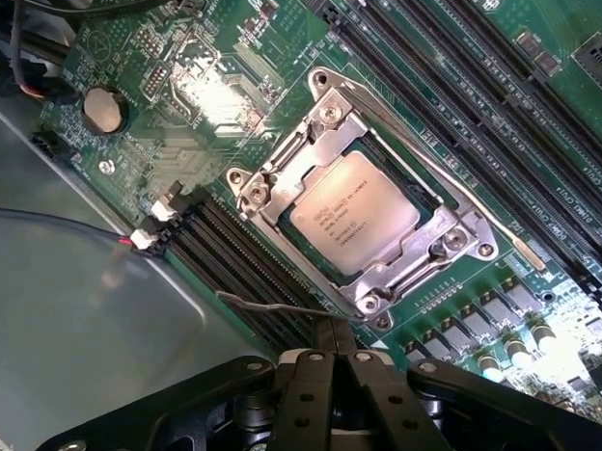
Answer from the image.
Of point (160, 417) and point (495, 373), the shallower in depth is point (160, 417).
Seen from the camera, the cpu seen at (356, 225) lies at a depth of 158 millimetres.
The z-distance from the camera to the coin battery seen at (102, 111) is 176 millimetres.
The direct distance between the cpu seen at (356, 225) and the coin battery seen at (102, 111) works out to 129 millimetres.
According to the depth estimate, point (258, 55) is 154 millimetres from the camera.
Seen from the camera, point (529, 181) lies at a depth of 140 millimetres.
